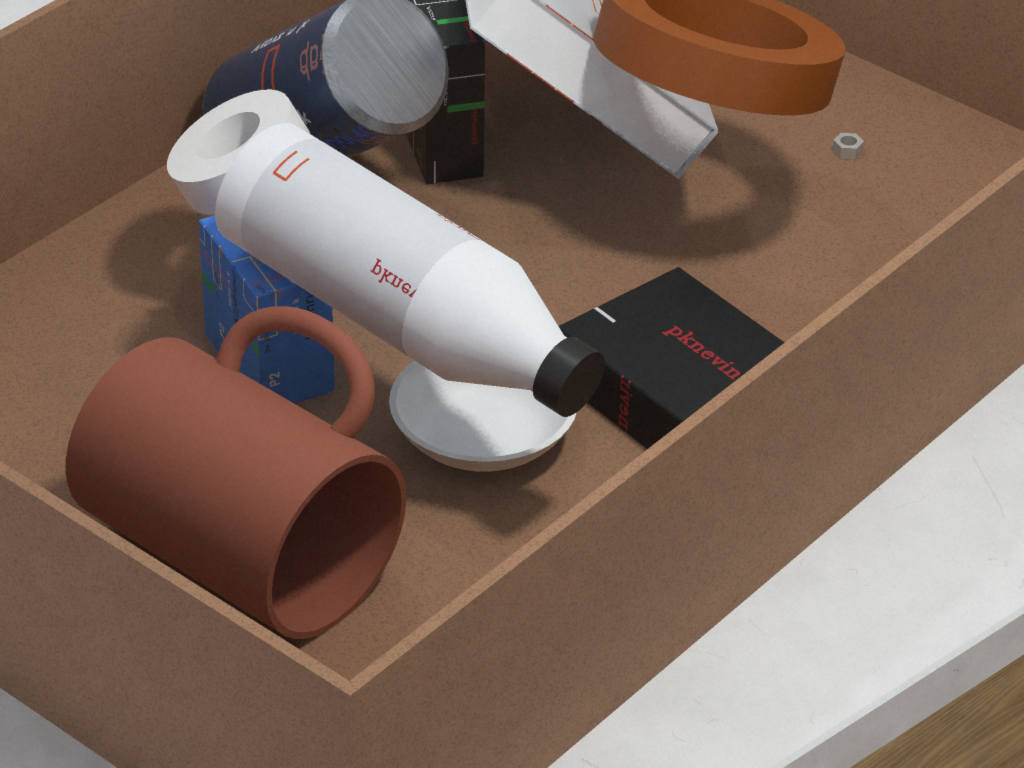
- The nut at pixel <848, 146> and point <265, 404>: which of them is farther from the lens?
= nut at pixel <848, 146>
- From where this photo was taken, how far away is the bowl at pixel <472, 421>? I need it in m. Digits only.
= 1.37
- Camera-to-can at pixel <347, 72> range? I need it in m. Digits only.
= 1.40
